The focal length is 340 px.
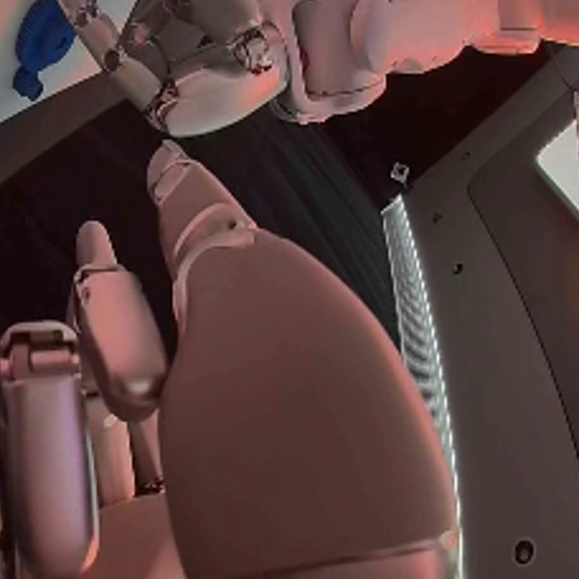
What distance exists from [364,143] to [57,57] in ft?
9.653

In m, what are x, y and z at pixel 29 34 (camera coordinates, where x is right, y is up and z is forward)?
(-0.175, 0.153, 0.168)

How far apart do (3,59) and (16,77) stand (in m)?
0.025

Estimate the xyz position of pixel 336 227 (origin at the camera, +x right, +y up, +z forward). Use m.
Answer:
(0.281, 0.289, 2.027)

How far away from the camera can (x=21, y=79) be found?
19.4 cm

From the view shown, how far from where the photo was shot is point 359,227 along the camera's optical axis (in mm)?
2449

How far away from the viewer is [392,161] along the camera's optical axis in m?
3.006

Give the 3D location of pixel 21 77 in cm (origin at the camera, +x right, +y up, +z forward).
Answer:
(-20.4, 14.2, 19.4)

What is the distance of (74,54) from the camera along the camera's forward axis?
0.877 ft

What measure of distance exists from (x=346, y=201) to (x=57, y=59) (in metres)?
2.290

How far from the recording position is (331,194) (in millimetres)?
2161

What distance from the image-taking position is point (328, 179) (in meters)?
2.234

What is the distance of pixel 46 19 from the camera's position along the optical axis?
0.175 metres

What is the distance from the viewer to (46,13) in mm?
172

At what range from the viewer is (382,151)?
9.659 feet
